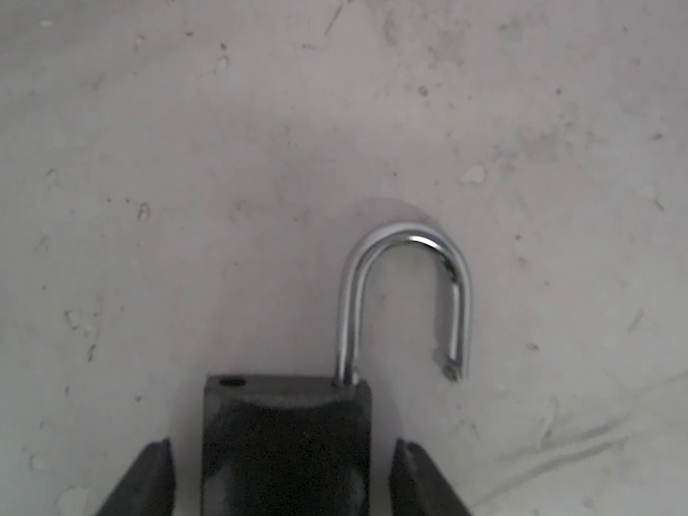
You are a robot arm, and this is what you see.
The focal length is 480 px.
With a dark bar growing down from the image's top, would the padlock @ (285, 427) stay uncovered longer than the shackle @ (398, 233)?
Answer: yes
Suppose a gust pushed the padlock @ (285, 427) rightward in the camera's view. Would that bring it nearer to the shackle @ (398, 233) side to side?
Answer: yes
